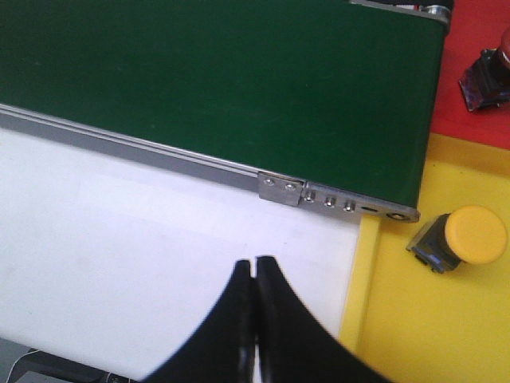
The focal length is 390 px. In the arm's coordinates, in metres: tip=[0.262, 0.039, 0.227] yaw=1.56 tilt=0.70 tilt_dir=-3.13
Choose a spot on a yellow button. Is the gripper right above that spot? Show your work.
Yellow button: pixel (475, 231)
Where the gripper would land: (266, 309)
Error right in the picture ≈ 0.136 m
Error up in the picture ≈ 0.043 m
Picture right, in the arm's axes = (cos(yaw), sin(yaw)) = (cos(1.56), sin(1.56)) = (0.011, 1.000)
Picture up, in the arm's axes = (-sin(yaw), cos(yaw)) = (-1.000, 0.011)
Move = error right * picture right + error up * picture up = 0.136 * (0.011, 1.000) + 0.043 * (-1.000, 0.011) = (-0.042, 0.136) m
Target = tip + move = (0.262, 0.039) + (-0.042, 0.136) = (0.220, 0.175) m
Length of the move = sqrt((-0.042)^2 + 0.136^2) = 0.142 m
Lined up (within 0.02 m)? 0.142 >= 0.02, so no
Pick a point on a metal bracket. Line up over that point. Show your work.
Metal bracket: pixel (280, 189)
Where the gripper would land: (266, 309)
Error right in the picture ≈ 0.013 m
Error up in the picture ≈ 0.083 m
Picture right, in the arm's axes = (cos(yaw), sin(yaw)) = (cos(1.56), sin(1.56)) = (0.011, 1.000)
Picture up, in the arm's axes = (-sin(yaw), cos(yaw)) = (-1.000, 0.011)
Move = error right * picture right + error up * picture up = 0.013 * (0.011, 1.000) + 0.083 * (-1.000, 0.011) = (-0.083, 0.014) m
Target = tip + move = (0.262, 0.039) + (-0.083, 0.014) = (0.179, 0.053) m
Length of the move = sqrt((-0.083)^2 + 0.014^2) = 0.084 m
Lined up already (within 0.02 m)? 0.084 >= 0.02, so no
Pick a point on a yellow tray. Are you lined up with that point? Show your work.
Yellow tray: pixel (420, 325)
Where the gripper would land: (266, 309)
Error right in the picture ≈ 0.119 m
Error up in the picture ≈ -0.013 m
Picture right, in the arm's axes = (cos(yaw), sin(yaw)) = (cos(1.56), sin(1.56)) = (0.011, 1.000)
Picture up, in the arm's axes = (-sin(yaw), cos(yaw)) = (-1.000, 0.011)
Move = error right * picture right + error up * picture up = 0.119 * (0.011, 1.000) + (-0.013) * (-1.000, 0.011) = (0.014, 0.119) m
Target = tip + move = (0.262, 0.039) + (0.014, 0.119) = (0.276, 0.158) m
Length of the move = sqrt(0.014^2 + 0.119^2) = 0.120 m
Lined up (within 0.02 m)? 0.120 >= 0.02, so no
